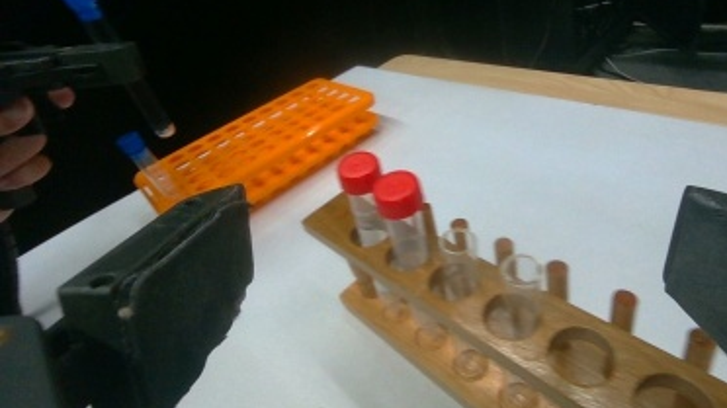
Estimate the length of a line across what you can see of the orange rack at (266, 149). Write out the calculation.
Real size ~ 23.5 cm
Edge pixels: (157, 209), (372, 96)
Size in pixels = sqrt((372 - 157)**2 + (209 - 96)**2) = 243 px
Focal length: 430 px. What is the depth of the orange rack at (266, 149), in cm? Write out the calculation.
Distance = focal length * real size / size in pixels = 430 * 23.5 / 243 = 41.6 cm
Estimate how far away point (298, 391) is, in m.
0.256
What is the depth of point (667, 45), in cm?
187.6
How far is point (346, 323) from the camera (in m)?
0.289
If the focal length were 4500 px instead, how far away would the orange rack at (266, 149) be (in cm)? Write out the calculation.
Distance = focal length * real size / size in pixels = 4500 * 23.5 / 243 = 435.2 cm
